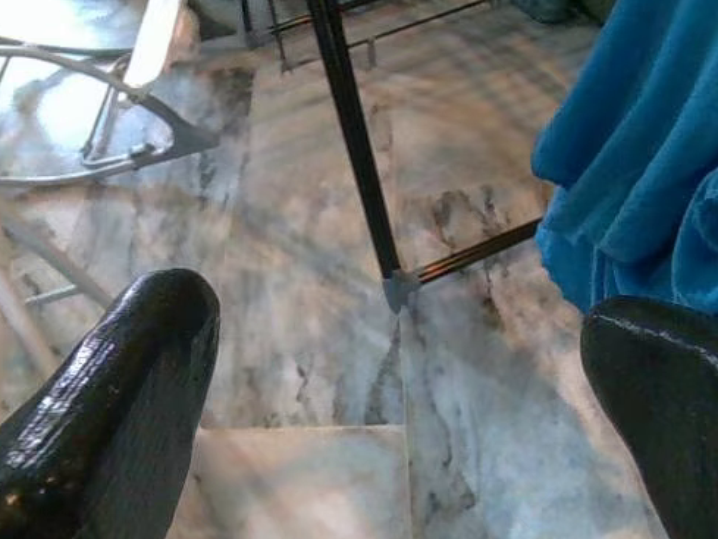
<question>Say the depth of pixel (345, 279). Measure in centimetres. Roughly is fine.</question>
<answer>Depth: 101 centimetres.</answer>
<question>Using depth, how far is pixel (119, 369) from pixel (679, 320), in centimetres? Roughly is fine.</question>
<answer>Around 7 centimetres, point to point.</answer>
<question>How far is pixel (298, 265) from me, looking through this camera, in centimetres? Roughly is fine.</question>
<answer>I'd say 103 centimetres.</answer>
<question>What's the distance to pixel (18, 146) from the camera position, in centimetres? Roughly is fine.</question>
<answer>It's about 126 centimetres away.</answer>
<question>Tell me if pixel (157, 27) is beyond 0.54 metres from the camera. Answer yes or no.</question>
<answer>Yes.</answer>
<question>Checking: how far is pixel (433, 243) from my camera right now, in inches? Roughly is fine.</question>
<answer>Somewhere near 41 inches.</answer>
